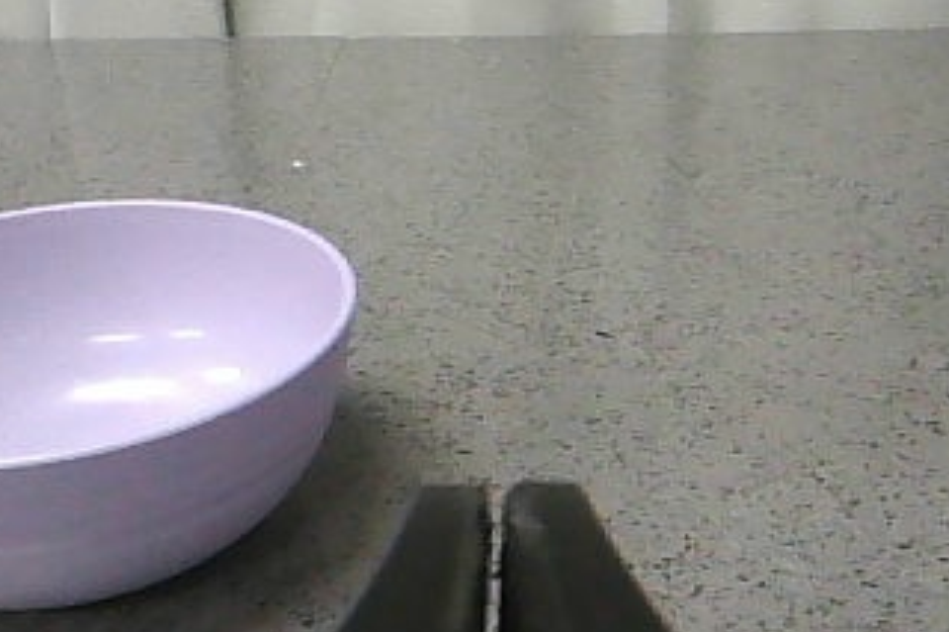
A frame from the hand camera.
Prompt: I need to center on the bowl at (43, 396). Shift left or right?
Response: Left.

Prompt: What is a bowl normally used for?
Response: A bowl is normally used for holding or serving food.

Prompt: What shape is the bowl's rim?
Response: The bowl's rim is round.

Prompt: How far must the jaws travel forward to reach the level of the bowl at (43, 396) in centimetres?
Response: 23.2 centimetres.

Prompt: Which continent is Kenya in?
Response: Africa

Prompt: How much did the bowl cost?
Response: I can't tell the bowl's price from the photo.

